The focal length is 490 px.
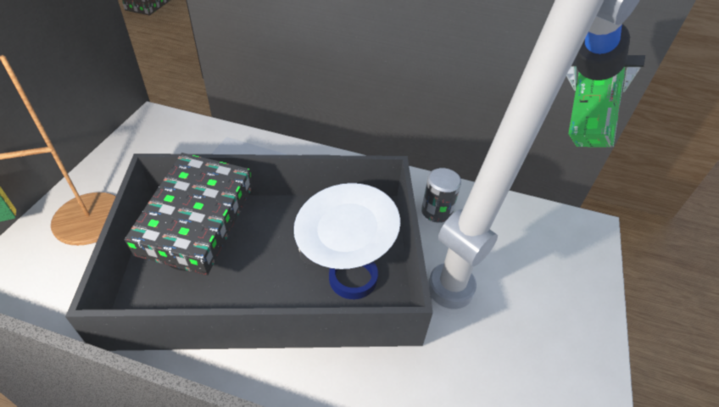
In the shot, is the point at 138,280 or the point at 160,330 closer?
the point at 160,330

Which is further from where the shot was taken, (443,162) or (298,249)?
(443,162)

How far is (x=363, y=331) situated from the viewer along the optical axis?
85.8cm

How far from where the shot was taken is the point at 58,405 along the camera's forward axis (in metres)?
1.06

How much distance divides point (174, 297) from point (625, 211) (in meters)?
2.08

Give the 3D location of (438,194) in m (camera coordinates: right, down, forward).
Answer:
(0.172, -0.019, 1.051)

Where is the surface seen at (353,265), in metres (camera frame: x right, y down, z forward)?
(-0.012, 0.117, 0.908)

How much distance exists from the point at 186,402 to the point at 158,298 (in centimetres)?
27.4

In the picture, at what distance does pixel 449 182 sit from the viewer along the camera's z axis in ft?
3.46

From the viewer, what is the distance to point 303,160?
1.07 meters

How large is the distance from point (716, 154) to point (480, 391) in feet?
5.73

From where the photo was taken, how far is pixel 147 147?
124.8 cm

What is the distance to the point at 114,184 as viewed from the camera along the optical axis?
115.4 cm

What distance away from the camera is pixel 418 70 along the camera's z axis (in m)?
1.40

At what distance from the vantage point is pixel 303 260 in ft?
3.28

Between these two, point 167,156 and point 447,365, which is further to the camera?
point 167,156

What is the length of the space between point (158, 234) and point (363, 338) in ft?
1.37
